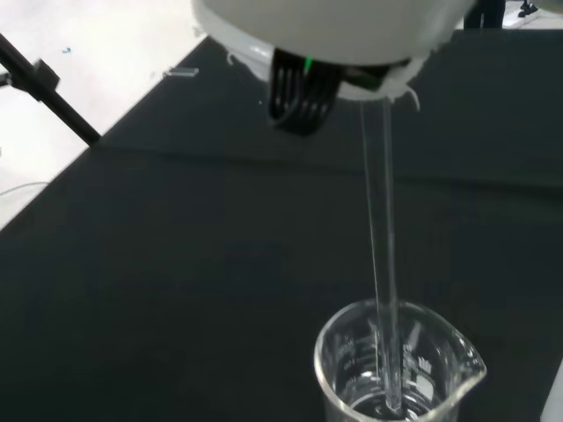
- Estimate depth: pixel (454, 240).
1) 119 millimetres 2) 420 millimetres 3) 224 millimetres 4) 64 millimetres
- 2
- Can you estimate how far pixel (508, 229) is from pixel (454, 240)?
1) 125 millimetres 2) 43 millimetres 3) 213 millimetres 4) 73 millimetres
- 2
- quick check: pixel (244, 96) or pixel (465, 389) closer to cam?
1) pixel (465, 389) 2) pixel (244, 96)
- 1
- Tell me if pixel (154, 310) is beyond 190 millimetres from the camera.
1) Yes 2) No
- 1
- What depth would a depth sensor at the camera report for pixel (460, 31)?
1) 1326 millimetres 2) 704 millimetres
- 2
